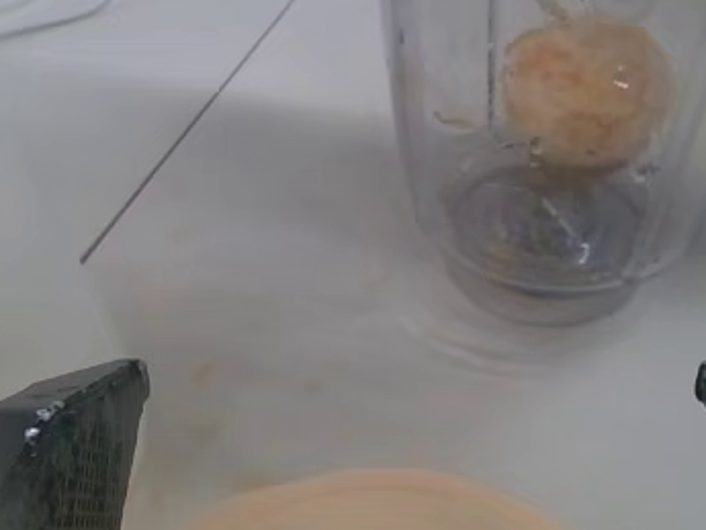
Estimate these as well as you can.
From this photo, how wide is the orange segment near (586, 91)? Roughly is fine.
Close to 4 centimeters.

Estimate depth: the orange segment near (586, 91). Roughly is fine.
It's 20 centimeters away.

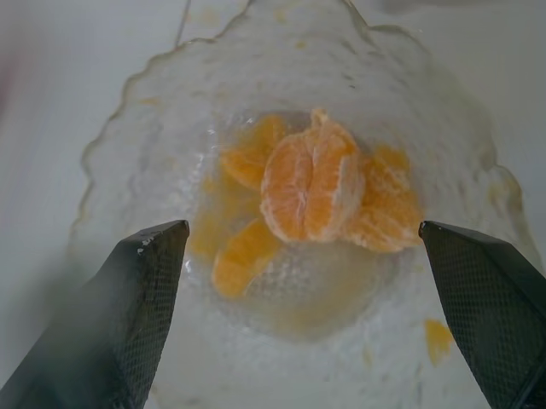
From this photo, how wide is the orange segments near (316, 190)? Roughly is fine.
Close to 5 centimeters.

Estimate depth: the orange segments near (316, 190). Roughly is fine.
It's 15 centimeters away.

